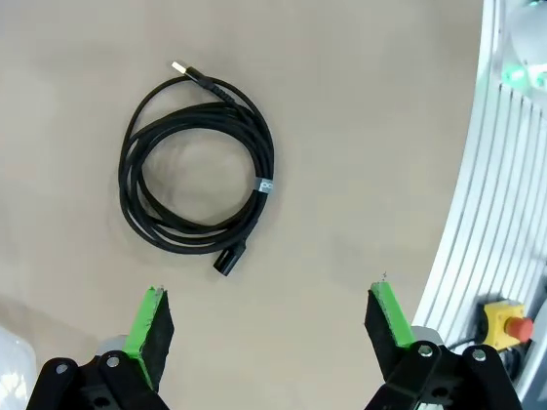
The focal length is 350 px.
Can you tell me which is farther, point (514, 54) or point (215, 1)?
point (514, 54)

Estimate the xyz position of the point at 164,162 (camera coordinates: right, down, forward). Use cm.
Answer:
(-9.3, -3.6, 29.2)

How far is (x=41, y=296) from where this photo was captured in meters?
0.287

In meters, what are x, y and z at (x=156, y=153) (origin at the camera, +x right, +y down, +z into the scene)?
(-0.100, -0.044, 0.290)

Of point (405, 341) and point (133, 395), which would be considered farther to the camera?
point (405, 341)

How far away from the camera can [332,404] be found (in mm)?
345

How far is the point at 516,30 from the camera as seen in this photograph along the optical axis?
456 mm

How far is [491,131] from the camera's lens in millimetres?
497

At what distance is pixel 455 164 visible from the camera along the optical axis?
33.1 centimetres

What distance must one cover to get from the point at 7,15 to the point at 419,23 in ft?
1.401

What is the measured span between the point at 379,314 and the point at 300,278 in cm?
20.3

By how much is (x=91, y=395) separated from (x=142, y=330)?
1.15 inches

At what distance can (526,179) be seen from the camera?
0.520 meters

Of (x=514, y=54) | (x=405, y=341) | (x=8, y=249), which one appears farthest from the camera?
(x=514, y=54)

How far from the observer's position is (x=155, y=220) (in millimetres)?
292

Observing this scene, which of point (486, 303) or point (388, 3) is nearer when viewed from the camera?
point (388, 3)

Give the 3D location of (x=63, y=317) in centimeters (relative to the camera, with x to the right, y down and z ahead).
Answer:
(-20.6, 11.1, 29.3)

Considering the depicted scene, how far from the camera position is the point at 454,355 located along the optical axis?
3.72 inches

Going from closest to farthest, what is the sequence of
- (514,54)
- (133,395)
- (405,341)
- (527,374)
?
1. (133,395)
2. (405,341)
3. (514,54)
4. (527,374)

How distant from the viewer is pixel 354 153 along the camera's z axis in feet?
1.031

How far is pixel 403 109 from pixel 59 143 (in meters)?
0.322

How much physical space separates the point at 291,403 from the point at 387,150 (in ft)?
0.911

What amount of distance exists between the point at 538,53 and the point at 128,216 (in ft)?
2.104
